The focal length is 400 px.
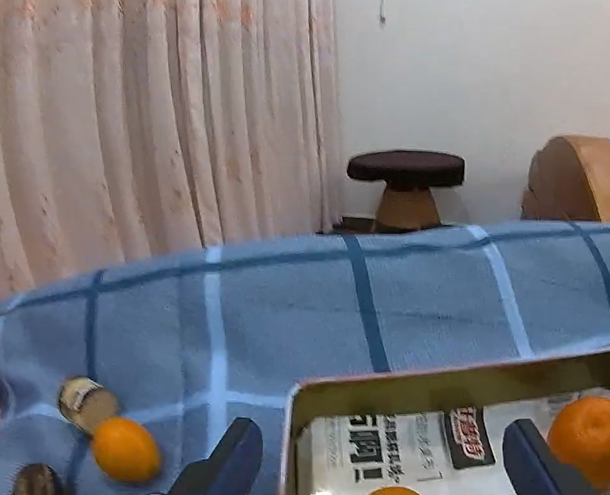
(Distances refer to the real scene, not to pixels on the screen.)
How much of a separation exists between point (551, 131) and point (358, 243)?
7.482ft

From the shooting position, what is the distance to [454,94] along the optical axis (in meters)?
2.160

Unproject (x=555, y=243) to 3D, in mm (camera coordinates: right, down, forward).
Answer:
(205, -11, 281)

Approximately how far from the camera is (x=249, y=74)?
1.656 m

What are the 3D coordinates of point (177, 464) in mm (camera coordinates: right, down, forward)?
(-76, 114, 188)

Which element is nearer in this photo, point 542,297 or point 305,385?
point 305,385

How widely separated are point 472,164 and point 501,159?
186mm

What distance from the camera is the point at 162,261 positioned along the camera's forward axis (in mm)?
299

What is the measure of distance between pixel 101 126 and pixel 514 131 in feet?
6.977

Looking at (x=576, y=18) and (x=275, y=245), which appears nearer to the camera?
(x=275, y=245)

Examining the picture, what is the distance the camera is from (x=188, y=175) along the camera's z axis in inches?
54.95

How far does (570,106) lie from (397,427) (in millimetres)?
2408

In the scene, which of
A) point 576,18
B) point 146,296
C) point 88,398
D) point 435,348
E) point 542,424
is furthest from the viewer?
point 576,18

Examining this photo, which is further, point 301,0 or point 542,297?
point 301,0

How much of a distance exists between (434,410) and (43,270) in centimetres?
108.3

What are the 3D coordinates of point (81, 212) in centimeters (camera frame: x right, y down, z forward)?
(-65.8, -12.8, 103.0)

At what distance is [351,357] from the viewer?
0.810 feet

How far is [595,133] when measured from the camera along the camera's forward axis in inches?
71.47

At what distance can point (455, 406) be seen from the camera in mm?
184

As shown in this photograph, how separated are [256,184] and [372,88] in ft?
3.640

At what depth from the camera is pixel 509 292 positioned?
262 millimetres

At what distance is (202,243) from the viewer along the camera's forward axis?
4.896 feet

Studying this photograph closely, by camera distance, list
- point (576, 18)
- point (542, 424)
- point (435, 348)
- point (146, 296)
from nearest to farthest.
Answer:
point (542, 424) < point (435, 348) < point (146, 296) < point (576, 18)
